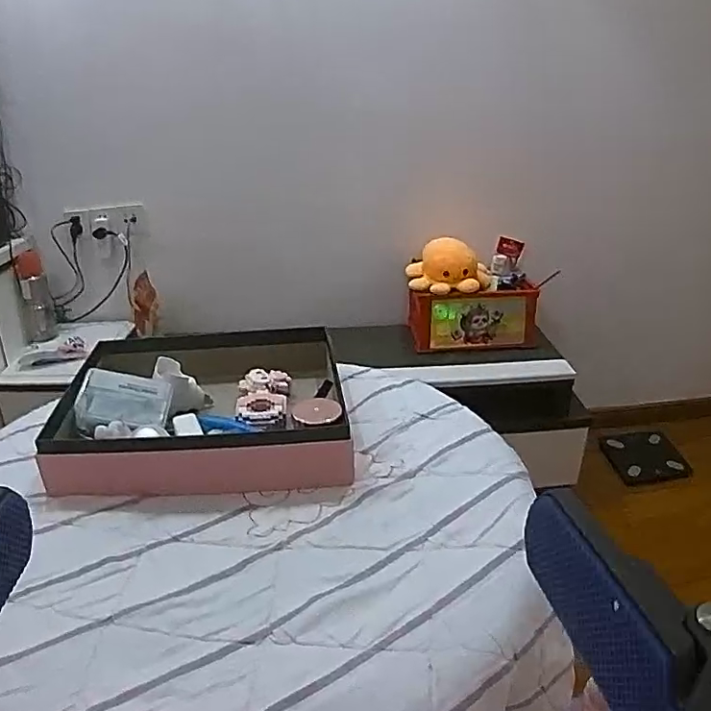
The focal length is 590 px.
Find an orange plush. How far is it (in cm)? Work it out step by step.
Location: (448, 268)
Edges: (405, 268), (481, 263)
Size in the image = √((481 − 405)² + (268 − 263)²) = 76 px
Actual size ≈ 19.8 cm
Depth = focal length × actual size / size in the image = 590 × 19.8 / 76 = 153.7 cm
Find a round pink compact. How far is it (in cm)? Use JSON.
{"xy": [320, 411], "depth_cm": 51.3}
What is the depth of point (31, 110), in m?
1.551
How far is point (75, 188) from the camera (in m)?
1.626
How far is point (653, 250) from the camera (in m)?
1.549
